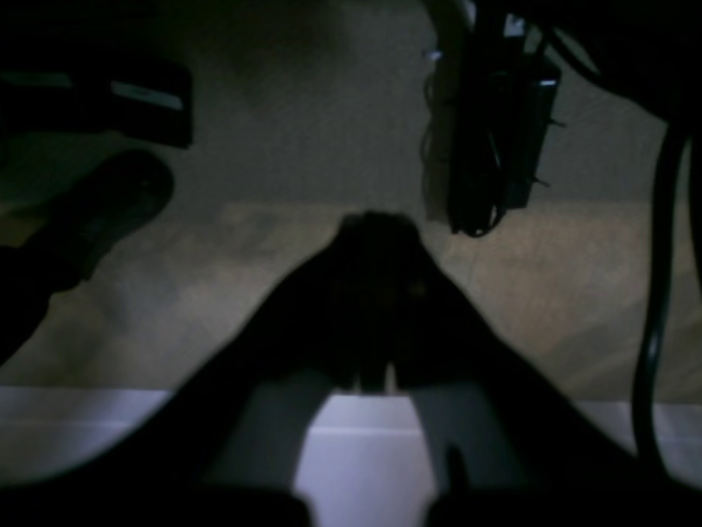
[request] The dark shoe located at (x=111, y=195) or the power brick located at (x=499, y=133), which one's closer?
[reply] The power brick
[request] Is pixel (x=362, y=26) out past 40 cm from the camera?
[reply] Yep
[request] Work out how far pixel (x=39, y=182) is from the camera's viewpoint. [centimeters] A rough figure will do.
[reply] 77 cm
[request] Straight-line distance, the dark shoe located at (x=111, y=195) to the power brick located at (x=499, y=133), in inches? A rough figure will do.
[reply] 24 in
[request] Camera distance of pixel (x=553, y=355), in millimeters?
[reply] 991 mm
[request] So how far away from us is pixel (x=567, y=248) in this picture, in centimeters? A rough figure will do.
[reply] 79 cm
